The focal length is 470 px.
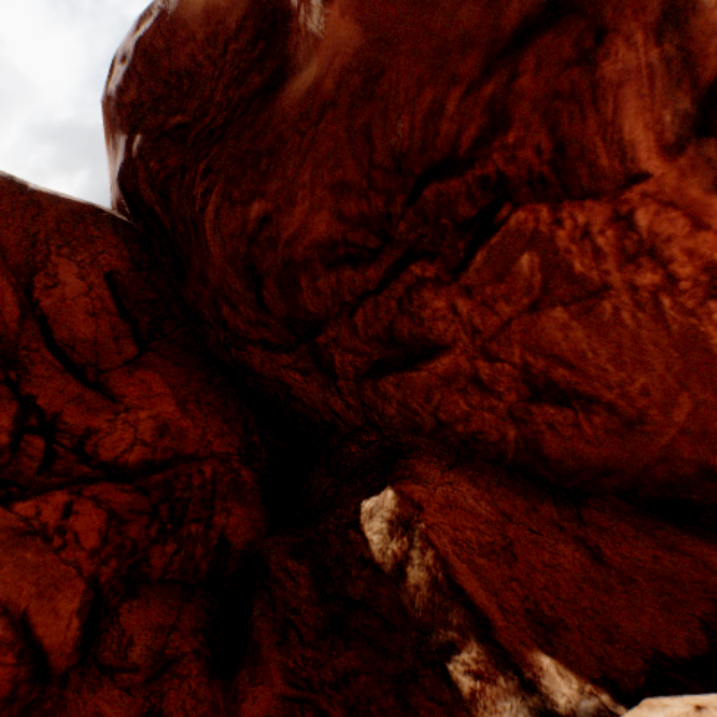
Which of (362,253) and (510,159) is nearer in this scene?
(510,159)

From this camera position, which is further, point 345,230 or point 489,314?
point 345,230

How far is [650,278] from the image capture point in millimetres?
5239

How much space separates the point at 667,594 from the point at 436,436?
385 centimetres

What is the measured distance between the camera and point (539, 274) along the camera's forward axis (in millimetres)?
5895

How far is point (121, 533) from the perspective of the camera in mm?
7575

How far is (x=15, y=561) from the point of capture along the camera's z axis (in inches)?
240

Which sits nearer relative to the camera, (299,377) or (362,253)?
(362,253)

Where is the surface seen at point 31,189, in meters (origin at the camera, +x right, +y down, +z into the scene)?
(-7.06, -3.65, 10.21)

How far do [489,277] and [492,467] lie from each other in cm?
353

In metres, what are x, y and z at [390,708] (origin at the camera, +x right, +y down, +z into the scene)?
(0.39, 4.14, 5.48)

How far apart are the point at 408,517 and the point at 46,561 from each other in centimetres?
500

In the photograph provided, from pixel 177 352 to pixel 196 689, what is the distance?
720cm

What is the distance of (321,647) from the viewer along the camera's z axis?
6286 mm

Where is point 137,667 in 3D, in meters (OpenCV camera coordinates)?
(-2.91, 4.08, 6.12)

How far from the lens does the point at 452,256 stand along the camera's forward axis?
648cm

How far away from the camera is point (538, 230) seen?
226 inches

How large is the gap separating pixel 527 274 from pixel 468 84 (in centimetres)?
257

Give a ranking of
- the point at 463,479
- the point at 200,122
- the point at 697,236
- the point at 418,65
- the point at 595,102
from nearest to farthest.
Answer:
the point at 697,236
the point at 595,102
the point at 418,65
the point at 463,479
the point at 200,122

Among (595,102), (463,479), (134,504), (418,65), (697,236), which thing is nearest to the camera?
(697,236)

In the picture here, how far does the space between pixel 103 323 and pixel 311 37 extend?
22.2ft

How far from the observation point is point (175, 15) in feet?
32.4

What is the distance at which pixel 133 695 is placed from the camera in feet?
18.6
